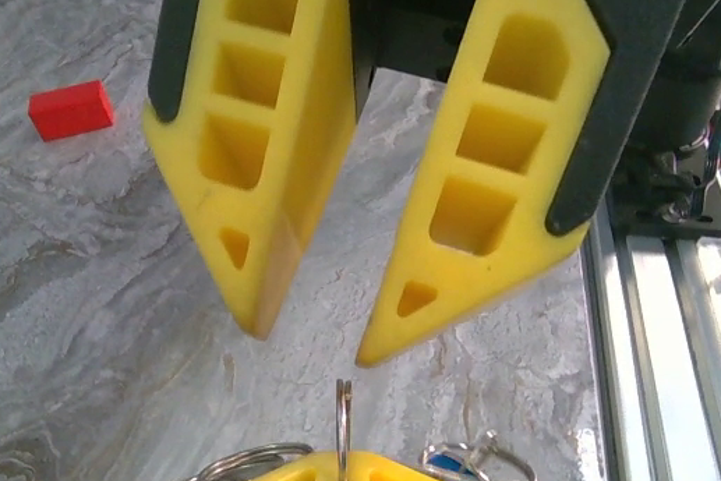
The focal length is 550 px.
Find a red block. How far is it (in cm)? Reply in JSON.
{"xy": [76, 110], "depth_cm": 45.4}
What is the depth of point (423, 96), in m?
0.465
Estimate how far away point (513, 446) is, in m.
0.267
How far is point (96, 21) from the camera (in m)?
0.608
